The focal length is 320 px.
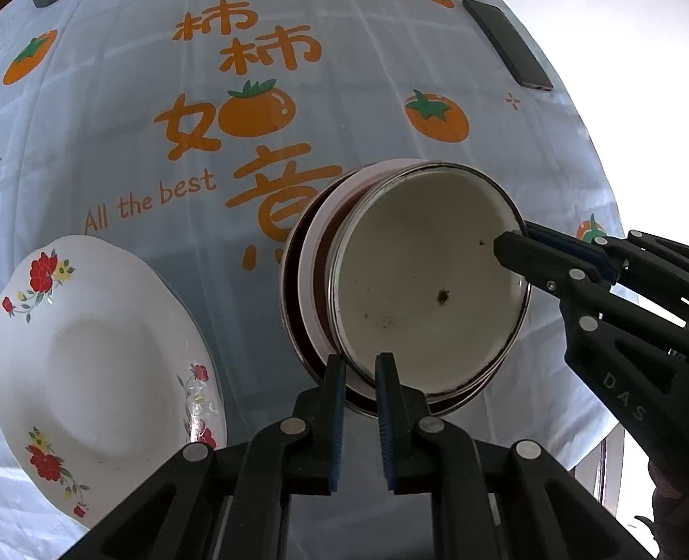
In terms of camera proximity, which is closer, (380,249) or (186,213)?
(380,249)

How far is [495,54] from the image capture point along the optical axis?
28.0 centimetres

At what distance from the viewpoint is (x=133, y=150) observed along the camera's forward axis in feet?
0.586

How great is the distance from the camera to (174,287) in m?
0.176

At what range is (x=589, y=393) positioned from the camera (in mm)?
247

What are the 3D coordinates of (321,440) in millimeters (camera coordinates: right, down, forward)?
(-6, 42, 76)

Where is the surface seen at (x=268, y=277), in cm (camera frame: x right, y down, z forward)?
(-4.7, -0.1, 19.1)

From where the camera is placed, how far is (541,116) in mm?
280

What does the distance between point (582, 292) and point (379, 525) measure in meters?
0.209

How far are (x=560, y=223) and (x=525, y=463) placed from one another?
0.284m

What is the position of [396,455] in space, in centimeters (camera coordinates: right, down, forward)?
(1.3, 4.4, 7.0)

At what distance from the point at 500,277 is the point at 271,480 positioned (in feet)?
0.468

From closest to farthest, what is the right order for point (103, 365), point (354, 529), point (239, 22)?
1. point (103, 365)
2. point (354, 529)
3. point (239, 22)

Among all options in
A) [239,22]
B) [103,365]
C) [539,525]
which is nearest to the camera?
[539,525]

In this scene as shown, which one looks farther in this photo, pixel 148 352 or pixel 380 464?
pixel 380 464

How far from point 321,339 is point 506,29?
46.1 centimetres

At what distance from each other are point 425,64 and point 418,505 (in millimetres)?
382

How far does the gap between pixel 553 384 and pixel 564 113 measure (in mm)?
332

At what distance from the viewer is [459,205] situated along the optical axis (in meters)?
0.148

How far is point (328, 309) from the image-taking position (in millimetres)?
118

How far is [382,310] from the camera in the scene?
0.548 feet

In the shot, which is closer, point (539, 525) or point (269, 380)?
point (539, 525)

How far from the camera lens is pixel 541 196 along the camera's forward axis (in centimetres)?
25.7
